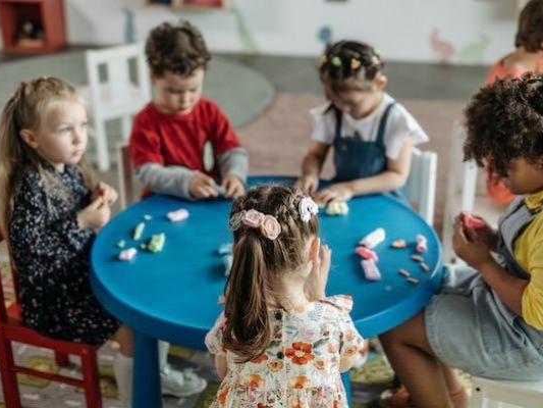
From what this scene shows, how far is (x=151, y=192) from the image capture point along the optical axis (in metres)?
2.05

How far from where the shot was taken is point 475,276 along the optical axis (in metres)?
1.77

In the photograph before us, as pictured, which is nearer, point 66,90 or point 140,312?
point 140,312

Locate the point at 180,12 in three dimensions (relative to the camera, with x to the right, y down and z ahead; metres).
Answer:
(-0.68, -1.44, 5.46)

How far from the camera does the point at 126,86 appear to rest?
3.67 m

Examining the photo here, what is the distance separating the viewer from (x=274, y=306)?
49.0 inches

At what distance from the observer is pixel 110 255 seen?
168 centimetres

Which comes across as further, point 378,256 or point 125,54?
point 125,54

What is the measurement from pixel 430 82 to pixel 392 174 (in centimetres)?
295

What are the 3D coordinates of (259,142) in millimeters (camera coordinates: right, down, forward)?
(-66, -332, 3895)

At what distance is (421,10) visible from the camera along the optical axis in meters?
5.05

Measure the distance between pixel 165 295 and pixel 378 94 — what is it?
881 mm

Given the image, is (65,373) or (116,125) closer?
(65,373)

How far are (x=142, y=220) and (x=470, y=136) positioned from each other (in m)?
0.83

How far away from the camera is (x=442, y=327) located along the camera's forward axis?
1.63 m

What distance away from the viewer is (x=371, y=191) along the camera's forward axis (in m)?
1.96

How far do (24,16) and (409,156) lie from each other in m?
4.48

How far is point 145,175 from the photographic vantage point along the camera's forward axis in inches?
79.9

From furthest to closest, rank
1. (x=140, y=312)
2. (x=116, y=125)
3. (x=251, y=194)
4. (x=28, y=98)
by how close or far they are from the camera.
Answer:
(x=116, y=125) → (x=28, y=98) → (x=140, y=312) → (x=251, y=194)

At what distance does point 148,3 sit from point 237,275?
4576 mm

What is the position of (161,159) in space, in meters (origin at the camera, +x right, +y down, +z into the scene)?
(-0.32, -0.13, 2.09)

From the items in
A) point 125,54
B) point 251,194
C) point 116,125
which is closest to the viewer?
point 251,194

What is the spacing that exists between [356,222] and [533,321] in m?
0.52
